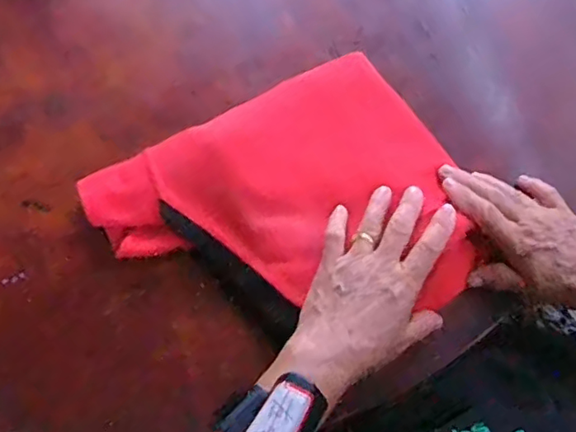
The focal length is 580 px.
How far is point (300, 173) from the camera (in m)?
0.460
